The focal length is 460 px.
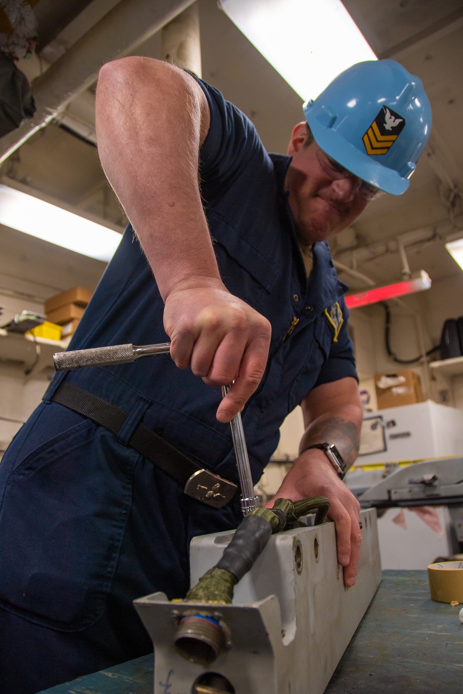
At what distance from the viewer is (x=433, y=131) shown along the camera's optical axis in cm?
289

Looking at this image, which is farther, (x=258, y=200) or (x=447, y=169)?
(x=447, y=169)

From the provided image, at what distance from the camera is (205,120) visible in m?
0.69

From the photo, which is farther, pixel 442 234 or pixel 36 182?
pixel 442 234

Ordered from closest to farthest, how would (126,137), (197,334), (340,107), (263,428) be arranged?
(197,334), (126,137), (263,428), (340,107)

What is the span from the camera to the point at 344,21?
1.57 meters

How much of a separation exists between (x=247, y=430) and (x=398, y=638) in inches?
15.1

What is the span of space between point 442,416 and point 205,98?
12.1ft

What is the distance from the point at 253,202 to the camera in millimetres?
855

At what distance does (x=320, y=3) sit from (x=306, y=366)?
1.28m

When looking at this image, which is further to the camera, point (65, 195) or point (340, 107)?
point (65, 195)

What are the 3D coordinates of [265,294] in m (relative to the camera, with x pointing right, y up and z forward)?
(0.06, 0.10, 0.85)

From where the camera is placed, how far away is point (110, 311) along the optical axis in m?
0.77

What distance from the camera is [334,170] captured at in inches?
38.4

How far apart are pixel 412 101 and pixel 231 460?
0.88 m

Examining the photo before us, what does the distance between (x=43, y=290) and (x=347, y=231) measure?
8.24 feet

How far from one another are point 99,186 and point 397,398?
298 cm

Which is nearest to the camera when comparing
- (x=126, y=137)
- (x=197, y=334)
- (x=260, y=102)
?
(x=197, y=334)

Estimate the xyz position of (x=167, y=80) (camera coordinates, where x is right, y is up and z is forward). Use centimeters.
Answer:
(-8, 34, 58)

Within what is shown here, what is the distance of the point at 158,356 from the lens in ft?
2.42

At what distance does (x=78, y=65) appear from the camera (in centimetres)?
180

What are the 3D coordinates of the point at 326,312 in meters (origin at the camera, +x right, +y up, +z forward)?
(0.22, 0.08, 1.04)

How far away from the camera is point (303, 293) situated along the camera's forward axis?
3.11ft
